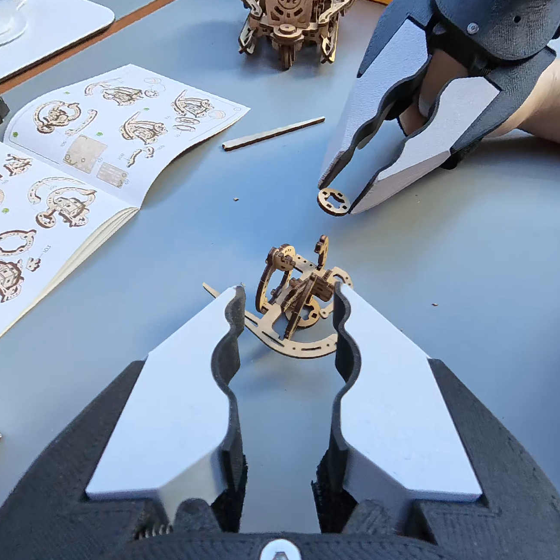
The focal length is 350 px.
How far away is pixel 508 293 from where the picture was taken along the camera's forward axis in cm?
22.3

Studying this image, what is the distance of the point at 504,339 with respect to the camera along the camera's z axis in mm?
203

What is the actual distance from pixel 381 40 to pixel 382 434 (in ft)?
0.751

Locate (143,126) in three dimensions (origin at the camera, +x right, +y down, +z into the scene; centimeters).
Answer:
(-10.9, -12.0, 30.0)

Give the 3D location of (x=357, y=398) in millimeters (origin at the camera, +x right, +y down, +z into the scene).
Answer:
(18, 28, 78)

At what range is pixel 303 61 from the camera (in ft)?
1.279

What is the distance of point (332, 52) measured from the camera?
14.41 inches

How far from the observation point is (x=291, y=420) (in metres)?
0.175

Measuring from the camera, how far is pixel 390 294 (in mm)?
222

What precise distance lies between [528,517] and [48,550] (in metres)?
0.079

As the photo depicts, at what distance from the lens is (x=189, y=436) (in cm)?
7.0

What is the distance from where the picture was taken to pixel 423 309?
0.708ft

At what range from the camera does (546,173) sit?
29.2 cm

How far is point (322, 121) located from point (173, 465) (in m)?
0.321

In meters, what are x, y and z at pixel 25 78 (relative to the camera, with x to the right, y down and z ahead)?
(-0.240, -0.186, 0.364)

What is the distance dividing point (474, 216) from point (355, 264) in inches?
4.15
